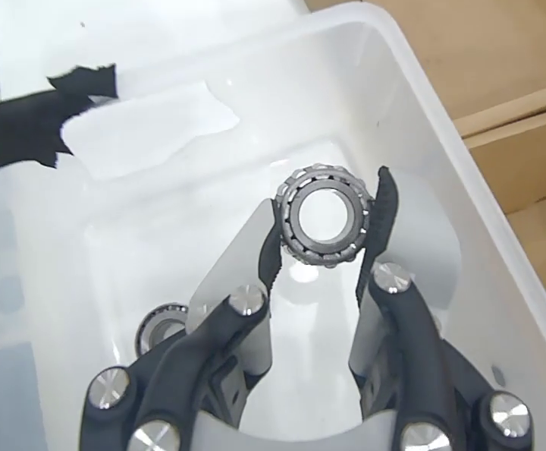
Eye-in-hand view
the point at x=265, y=64 to the point at x=362, y=52 dist (centimetres): 4.5
the point at x=307, y=121 to the point at x=509, y=89 dist (centimetres): 14.6
the point at x=23, y=32 to the point at x=341, y=285 dist (centimetres): 29.8
camera depth of the point at x=23, y=32 (centimetres): 27.2
the point at x=265, y=64 distance to camera (centimetres): 15.2
the point at x=341, y=285 depth value (centimetres): 20.9
greater camera distance (the point at x=509, y=89, the point at x=362, y=52): point at x=509, y=89
